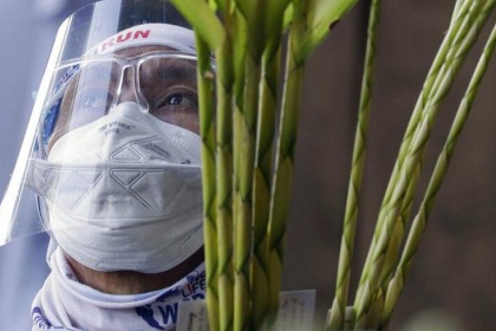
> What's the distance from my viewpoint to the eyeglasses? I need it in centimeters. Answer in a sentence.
That's 117cm.
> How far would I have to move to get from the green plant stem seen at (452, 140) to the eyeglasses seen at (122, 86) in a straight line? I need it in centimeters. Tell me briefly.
Looks like 31cm.
